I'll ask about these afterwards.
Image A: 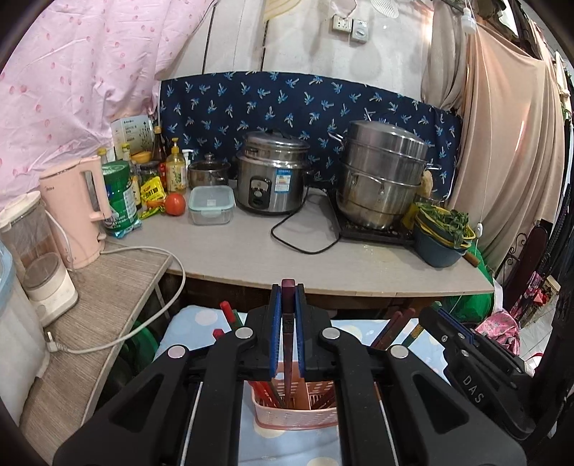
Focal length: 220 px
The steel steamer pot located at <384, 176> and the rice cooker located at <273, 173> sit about 13.0 inches from each other.
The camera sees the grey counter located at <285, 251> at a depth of 23.2 inches.
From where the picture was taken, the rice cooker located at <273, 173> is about 25.9 inches away.
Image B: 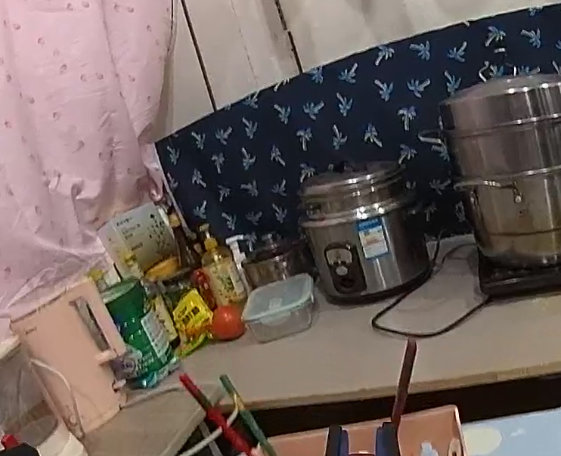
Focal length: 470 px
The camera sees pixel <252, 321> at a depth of 35.7 inches.
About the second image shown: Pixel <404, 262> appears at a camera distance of 36.2 inches.
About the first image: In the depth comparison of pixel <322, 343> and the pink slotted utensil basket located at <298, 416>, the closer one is pixel <322, 343>.
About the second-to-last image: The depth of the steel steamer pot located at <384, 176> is 22.4 inches.
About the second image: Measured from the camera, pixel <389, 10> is 44.5 inches away.
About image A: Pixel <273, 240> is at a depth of 24.7 inches.
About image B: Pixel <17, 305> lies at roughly 33.7 inches from the camera.
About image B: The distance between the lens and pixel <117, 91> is 46.4 inches.
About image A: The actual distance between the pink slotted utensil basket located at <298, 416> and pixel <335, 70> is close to 45.4 inches.
